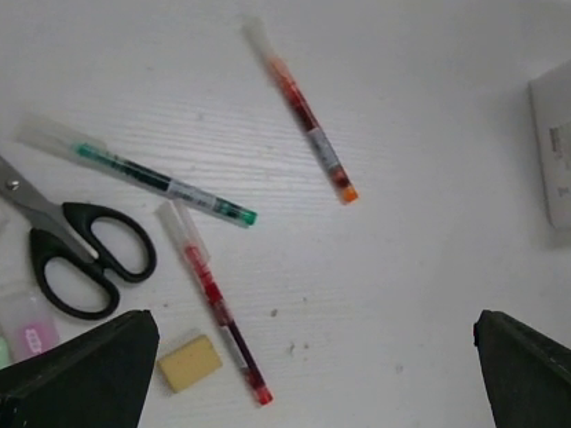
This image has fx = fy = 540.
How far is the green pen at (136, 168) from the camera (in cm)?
30.5
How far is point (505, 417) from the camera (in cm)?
12.9
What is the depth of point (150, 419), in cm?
31.6
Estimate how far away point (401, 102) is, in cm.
42.5
